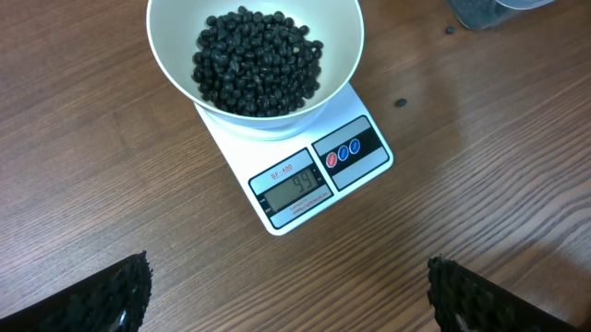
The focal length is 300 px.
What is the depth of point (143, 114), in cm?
30.8
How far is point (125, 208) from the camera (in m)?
0.287
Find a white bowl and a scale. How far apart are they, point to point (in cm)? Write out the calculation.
White bowl: at (333, 18), depth ≈ 27.3 cm
Scale: at (300, 164), depth ≈ 29.5 cm
Offset in the image plane ≈ 13.7 cm
Depth offset = 29.5 - 27.3 = 2.2 cm
Total distance = sqrt(offset in the image plane^2 + depth offset^2) = sqrt(13.7^2 + 2.2^2) = 13.9 cm
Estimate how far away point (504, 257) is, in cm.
32.6
